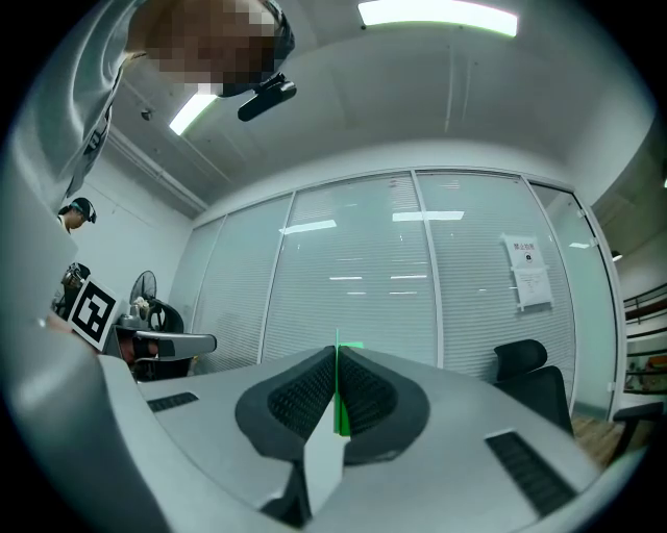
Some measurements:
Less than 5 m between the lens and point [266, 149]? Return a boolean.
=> True
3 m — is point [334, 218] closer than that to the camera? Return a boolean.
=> True
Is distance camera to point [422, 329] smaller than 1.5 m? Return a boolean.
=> True
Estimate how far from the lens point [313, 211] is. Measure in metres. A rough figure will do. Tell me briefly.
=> Looks like 1.4 m.
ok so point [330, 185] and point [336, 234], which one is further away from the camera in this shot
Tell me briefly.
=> Probably point [330, 185].
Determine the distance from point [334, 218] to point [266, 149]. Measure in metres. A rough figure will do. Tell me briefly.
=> Looks like 2.4 m.
